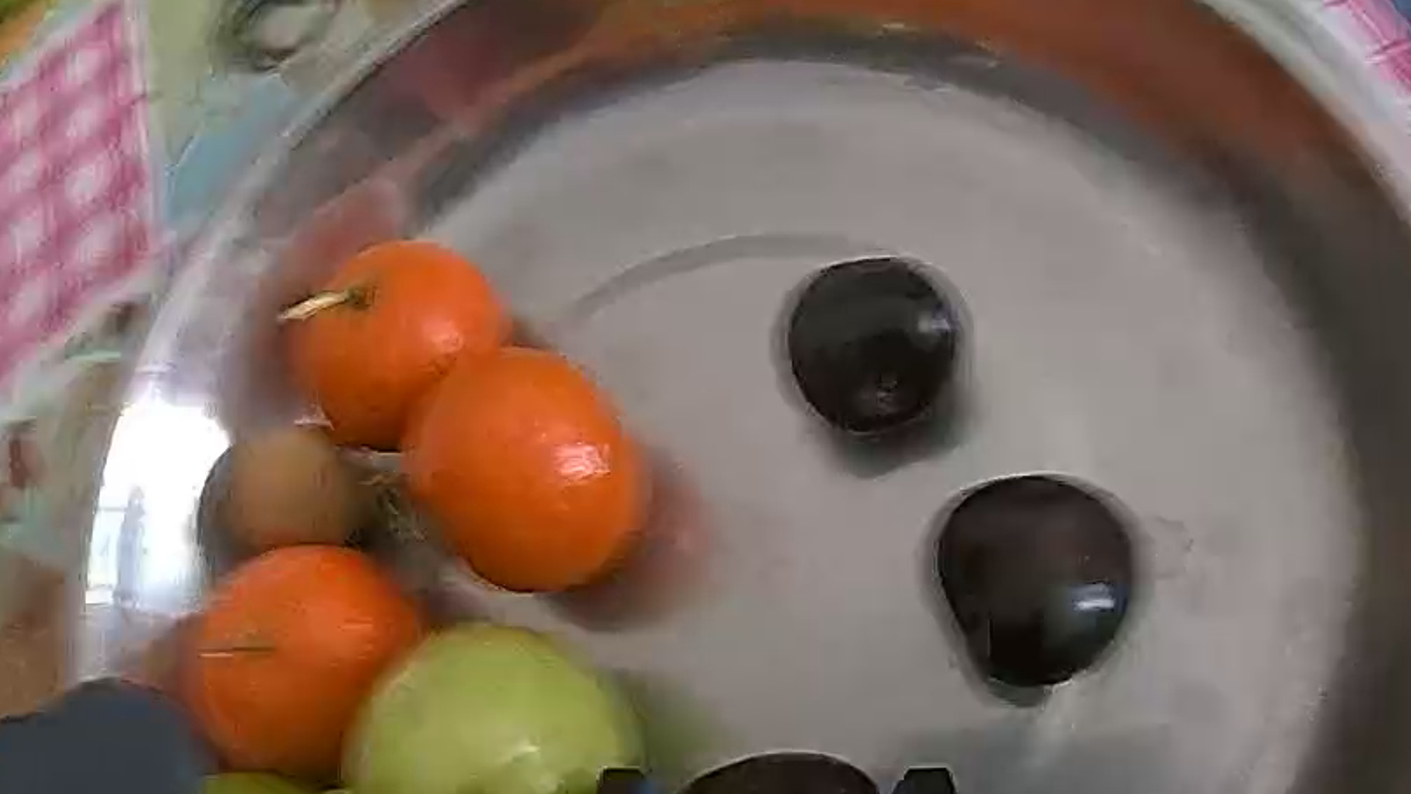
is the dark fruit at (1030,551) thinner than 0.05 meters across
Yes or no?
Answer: yes
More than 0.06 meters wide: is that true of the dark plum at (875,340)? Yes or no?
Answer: no
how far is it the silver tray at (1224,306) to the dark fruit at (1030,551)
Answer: around 0.059 meters
